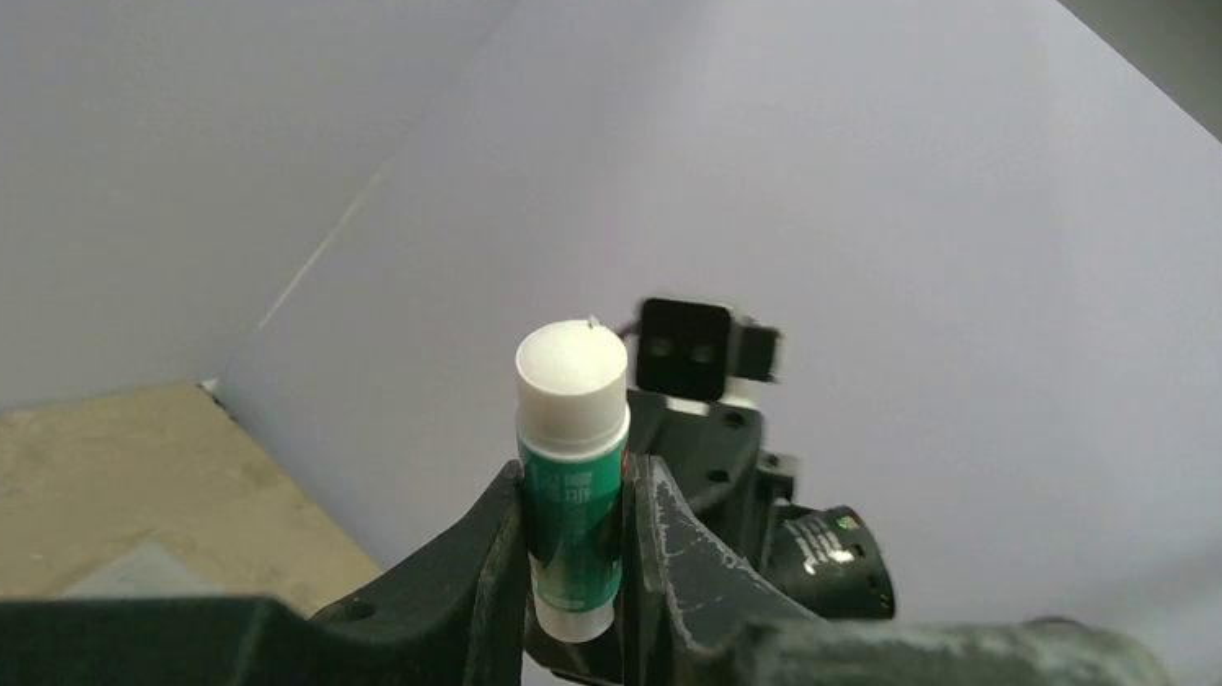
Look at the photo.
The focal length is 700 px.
A grasp on the glue stick at (572, 355) requires a jaw opening of about 16 mm.
The glue stick at (572, 355) has a depth from the camera of 110 mm.
